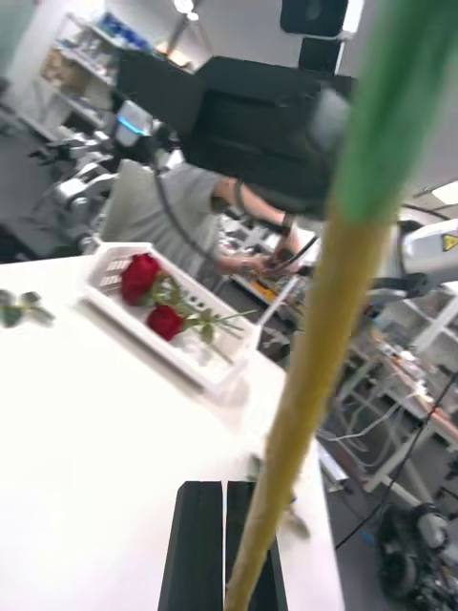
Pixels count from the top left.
deeper of the point at x=123, y=157 and the point at x=248, y=163 = point at x=123, y=157
viewer distance to the point at x=98, y=31 (m) = 5.20
lens-to-point at x=228, y=49 distance (m) = 4.85
direct distance the point at x=442, y=595–the point at x=114, y=25 (m) = 6.84
